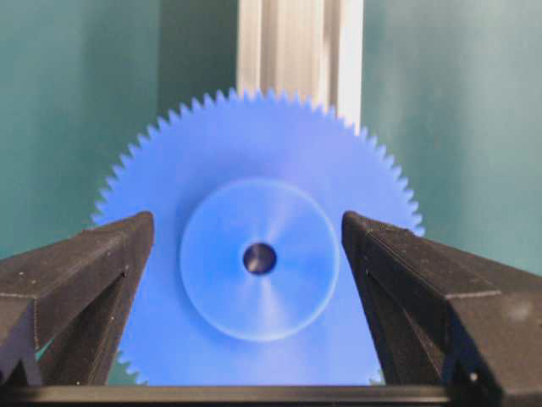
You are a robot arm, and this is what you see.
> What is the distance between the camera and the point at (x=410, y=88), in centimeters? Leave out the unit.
28.0
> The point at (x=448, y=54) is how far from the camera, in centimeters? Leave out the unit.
27.9
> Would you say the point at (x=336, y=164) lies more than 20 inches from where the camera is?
no
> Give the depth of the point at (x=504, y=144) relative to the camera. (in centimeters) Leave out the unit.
27.4
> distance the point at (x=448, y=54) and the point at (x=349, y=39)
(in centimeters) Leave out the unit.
6.3
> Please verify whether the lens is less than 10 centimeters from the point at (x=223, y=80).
no
